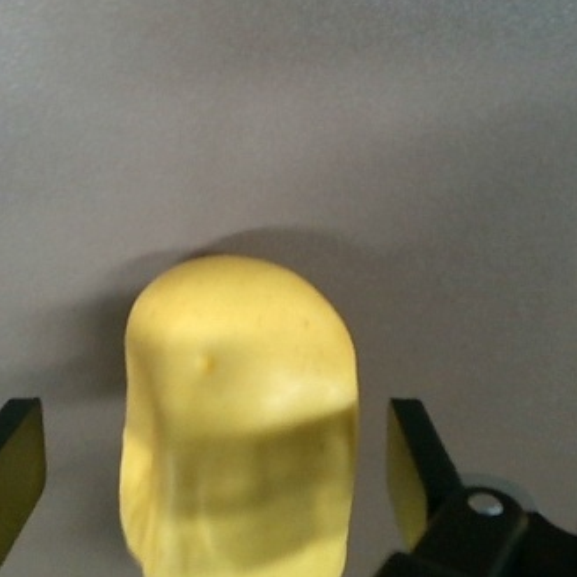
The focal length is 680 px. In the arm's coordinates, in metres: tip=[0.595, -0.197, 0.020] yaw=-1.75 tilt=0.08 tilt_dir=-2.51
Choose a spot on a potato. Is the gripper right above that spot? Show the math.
Potato: at (238, 423)
Going straight down, the gripper lands at: (215, 451)
Offset right in the picture ≈ 0.005 m
Offset up in the picture ≈ 0.021 m
Picture right, in the arm's axes = (cos(yaw), sin(yaw)) = (cos(-1.75), sin(-1.75)) = (-0.178, -0.984)
Picture up, in the arm's axes = (-sin(yaw), cos(yaw)) = (0.984, -0.178)
Move = offset right × picture right + offset up × picture up = 0.005 × (-0.178, -0.984) + 0.021 × (0.984, -0.178) = (0.020, -0.009) m
New position = tip + move = (0.595, -0.197) + (0.020, -0.009) = (0.615, -0.206) m
Distance to move = √(0.020² + (-0.009)²) = 0.022 m
Lined up (within 0.02 m)? 0.022 ≥ 0.02, so no
